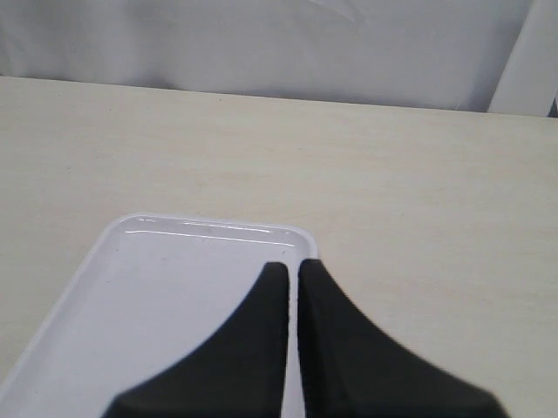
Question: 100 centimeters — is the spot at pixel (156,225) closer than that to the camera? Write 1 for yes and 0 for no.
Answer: 1

